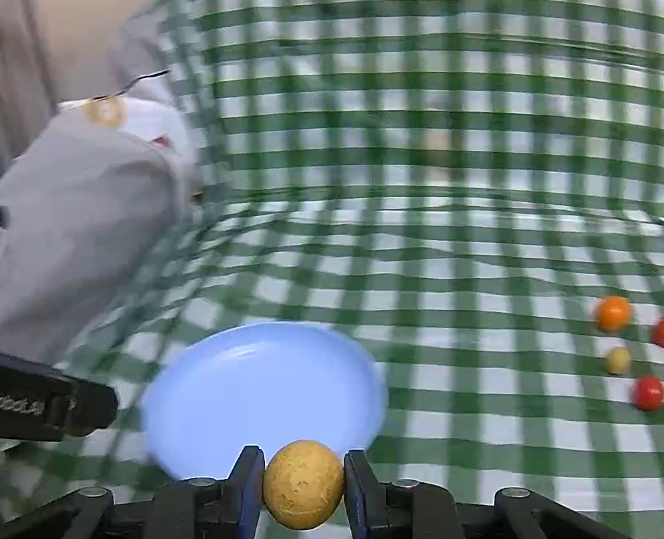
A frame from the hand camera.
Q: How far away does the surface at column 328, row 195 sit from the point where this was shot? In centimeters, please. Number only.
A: 75.2
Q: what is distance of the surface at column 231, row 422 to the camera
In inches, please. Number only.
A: 15.5
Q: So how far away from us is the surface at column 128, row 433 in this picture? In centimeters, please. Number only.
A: 38.5
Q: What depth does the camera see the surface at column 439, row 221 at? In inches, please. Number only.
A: 25.7
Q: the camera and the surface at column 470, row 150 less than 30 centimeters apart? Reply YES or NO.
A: NO.
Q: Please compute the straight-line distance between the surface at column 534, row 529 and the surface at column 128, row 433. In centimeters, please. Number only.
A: 38.8
